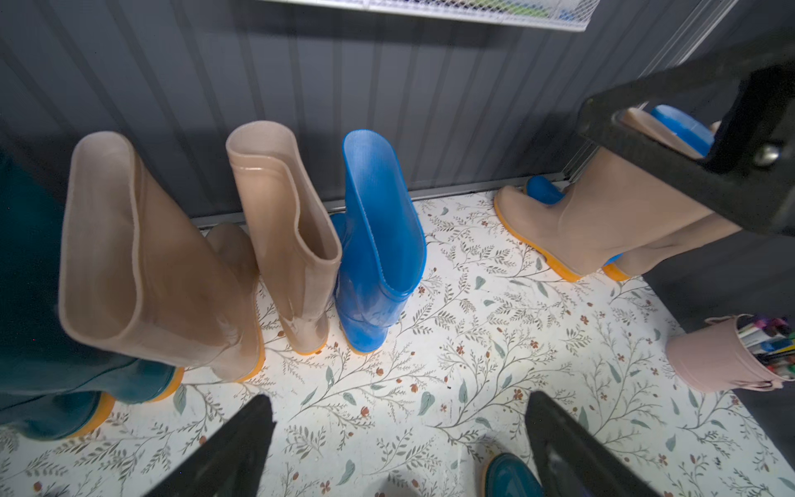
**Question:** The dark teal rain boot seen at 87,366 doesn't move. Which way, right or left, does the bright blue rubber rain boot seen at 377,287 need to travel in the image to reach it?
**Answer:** left

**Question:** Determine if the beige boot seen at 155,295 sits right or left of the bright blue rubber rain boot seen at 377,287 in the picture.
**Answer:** left

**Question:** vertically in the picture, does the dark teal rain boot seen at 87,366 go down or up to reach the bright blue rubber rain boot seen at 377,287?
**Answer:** up

